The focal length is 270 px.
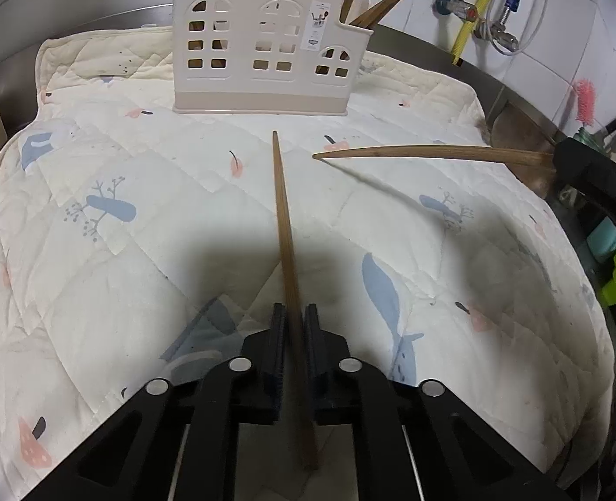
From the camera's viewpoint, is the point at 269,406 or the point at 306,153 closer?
the point at 269,406

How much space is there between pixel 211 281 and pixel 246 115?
7.28 inches

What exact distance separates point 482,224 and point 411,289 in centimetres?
12.7

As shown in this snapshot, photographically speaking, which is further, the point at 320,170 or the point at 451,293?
the point at 320,170

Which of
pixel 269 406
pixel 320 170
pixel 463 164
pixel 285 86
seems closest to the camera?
pixel 269 406

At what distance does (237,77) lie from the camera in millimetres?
208

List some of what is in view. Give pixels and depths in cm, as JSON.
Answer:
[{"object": "cream utensil holder", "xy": [264, 55], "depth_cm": 19.5}, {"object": "brown chopstick", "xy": [283, 214], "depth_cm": 16.8}, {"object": "quilted mat", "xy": [96, 232], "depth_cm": 12.7}]

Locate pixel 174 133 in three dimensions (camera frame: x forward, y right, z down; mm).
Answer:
(199, -116, -103)

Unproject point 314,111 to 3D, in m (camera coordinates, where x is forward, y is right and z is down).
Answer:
(0.262, 0.008, -0.148)

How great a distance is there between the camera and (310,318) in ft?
0.361

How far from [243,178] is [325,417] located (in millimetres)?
158

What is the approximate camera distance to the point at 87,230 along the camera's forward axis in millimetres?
126

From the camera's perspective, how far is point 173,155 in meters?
0.181

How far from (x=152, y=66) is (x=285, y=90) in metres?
0.175

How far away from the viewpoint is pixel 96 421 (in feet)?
0.238

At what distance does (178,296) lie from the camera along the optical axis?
0.121 meters

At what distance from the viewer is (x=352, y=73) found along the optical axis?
0.776 ft

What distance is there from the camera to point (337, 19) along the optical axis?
0.582 ft
